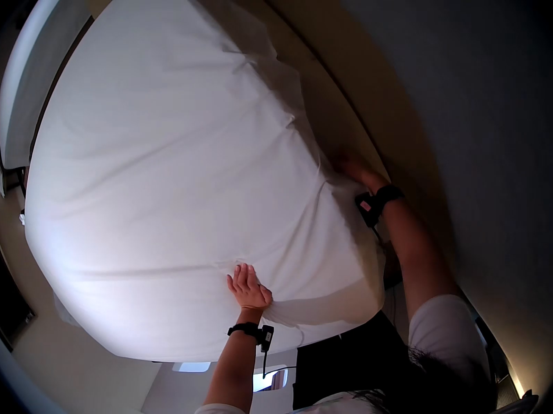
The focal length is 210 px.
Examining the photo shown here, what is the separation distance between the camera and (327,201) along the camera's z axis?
37.0 centimetres

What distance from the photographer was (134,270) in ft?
1.664

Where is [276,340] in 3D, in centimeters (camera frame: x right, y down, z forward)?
(-0.1, 41.0, 55.6)

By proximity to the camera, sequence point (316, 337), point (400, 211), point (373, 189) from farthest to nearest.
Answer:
point (316, 337), point (373, 189), point (400, 211)

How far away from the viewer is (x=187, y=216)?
1.337 feet

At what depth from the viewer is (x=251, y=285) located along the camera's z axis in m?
0.465

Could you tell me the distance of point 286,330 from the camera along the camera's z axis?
54.5 centimetres

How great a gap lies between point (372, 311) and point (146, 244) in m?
0.602

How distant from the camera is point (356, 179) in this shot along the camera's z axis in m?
0.470

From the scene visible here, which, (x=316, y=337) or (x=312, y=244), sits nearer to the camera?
(x=312, y=244)

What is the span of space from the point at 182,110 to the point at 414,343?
0.497 metres

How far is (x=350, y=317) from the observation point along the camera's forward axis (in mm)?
474

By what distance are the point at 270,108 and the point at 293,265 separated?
0.997 feet

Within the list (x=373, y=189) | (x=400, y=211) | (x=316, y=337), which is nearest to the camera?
(x=400, y=211)

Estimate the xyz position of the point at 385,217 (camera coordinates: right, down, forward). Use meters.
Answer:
(0.213, 0.022, 0.376)

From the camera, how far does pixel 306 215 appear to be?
373 millimetres

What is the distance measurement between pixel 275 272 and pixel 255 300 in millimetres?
103

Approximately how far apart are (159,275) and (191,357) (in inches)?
20.86

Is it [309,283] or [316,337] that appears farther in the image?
[316,337]

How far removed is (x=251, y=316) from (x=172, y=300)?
259 millimetres

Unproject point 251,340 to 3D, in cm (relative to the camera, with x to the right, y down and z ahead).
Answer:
(-5.8, 30.0, 40.5)

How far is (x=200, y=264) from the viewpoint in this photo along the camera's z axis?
46.1 centimetres
